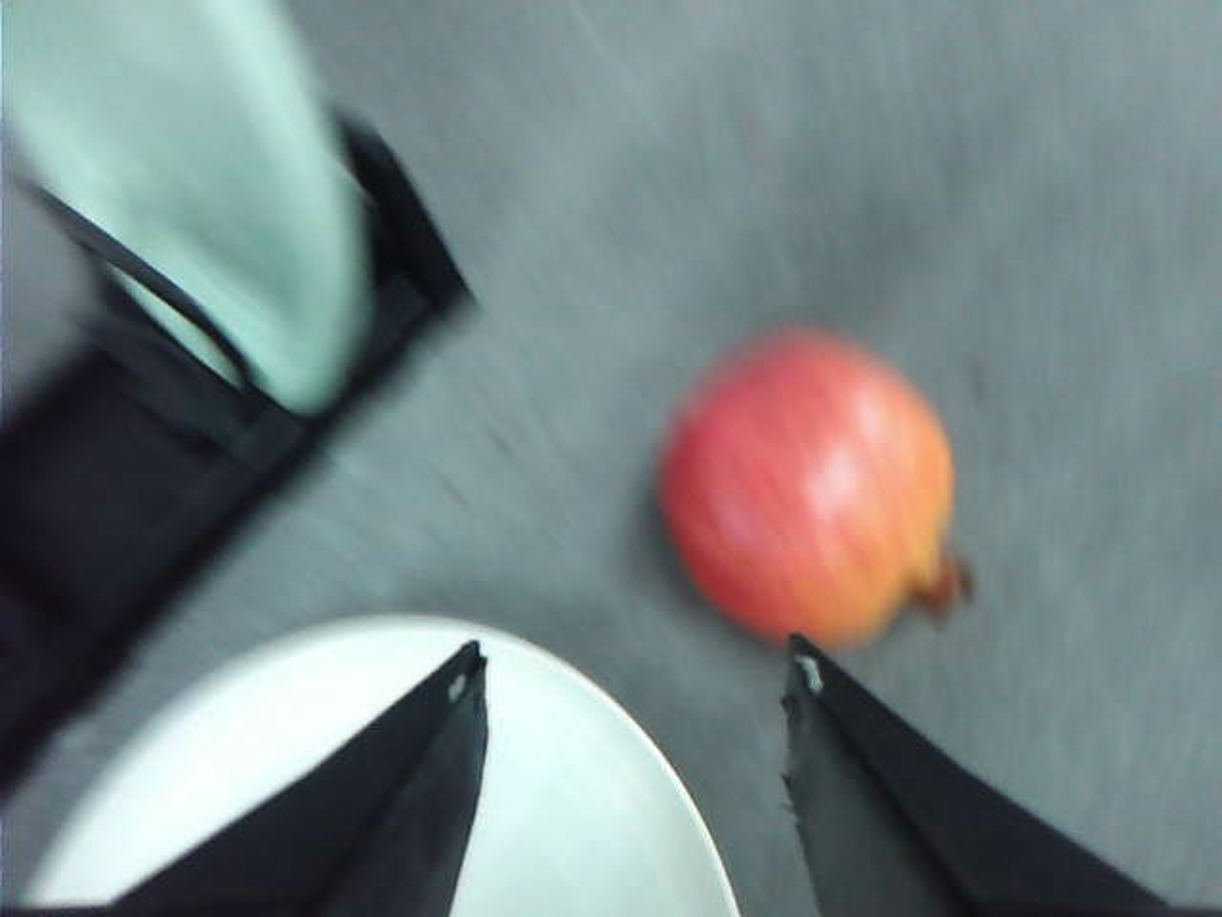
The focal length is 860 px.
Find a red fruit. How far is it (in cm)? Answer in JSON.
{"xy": [808, 469], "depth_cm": 21.2}
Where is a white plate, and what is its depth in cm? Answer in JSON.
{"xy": [587, 830], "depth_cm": 24.1}
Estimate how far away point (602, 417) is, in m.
0.307
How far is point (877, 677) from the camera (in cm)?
25.2
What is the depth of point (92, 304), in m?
0.333
